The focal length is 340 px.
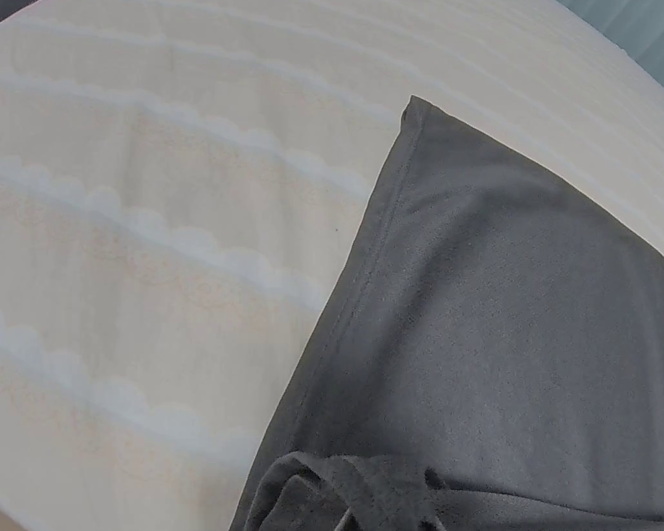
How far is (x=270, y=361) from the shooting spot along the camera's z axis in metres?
0.144

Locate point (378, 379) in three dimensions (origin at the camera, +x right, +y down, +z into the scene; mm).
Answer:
(21, 52, 147)

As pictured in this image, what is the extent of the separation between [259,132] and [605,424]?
283 millimetres

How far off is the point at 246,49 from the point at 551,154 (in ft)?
0.906

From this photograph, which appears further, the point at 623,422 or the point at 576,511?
the point at 623,422

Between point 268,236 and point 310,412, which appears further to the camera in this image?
point 268,236

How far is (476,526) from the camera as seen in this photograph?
0.392ft

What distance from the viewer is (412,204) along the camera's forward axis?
0.652 ft

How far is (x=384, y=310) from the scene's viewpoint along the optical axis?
0.162 metres

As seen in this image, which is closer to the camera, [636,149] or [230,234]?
[230,234]

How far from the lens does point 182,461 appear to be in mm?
118

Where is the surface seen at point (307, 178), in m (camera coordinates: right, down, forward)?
(-0.015, -0.050, 0.197)

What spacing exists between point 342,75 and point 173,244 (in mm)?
184

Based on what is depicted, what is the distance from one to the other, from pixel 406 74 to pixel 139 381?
0.294 metres

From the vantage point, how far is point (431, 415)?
0.464ft

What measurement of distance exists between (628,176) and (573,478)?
356 mm

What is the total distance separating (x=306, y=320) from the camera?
156 mm

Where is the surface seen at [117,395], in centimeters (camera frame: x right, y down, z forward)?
(-9.3, 5.0, 12.6)

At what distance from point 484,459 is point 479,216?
0.479 feet

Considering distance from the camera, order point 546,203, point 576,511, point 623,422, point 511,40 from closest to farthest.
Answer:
point 576,511 → point 623,422 → point 546,203 → point 511,40

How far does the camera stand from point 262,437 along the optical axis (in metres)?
0.128

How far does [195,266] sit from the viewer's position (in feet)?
0.523

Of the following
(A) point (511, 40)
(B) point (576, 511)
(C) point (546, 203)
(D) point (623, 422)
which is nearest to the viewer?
(B) point (576, 511)
